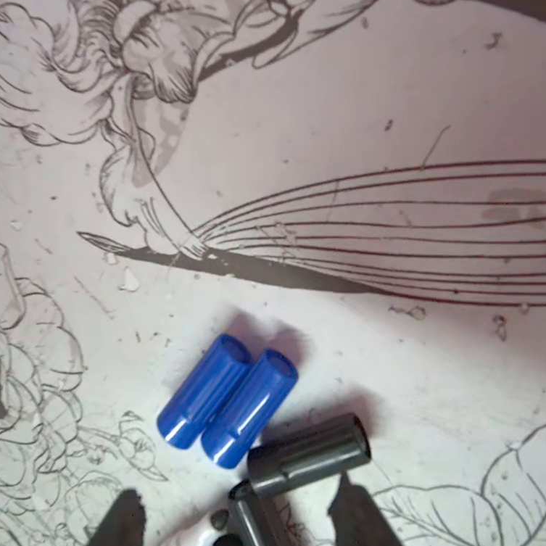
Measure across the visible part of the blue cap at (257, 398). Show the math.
Actual size ~ 3.6 cm
Endpoints: (212, 459), (287, 359)
Size in the image = sqrt((287 - 212)**2 + (459 - 359)**2) = 125 px
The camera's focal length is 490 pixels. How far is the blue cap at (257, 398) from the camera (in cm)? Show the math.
Distance from the camera = focal length * actual size / size in the image = 490 * 3.6 / 125 = 14.1 cm
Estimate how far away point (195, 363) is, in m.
0.159
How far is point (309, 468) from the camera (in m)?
0.139
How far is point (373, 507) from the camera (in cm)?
8.5
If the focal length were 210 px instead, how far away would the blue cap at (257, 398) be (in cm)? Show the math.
Distance from the camera = focal length * actual size / size in the image = 210 * 3.6 / 125 = 6.0 cm
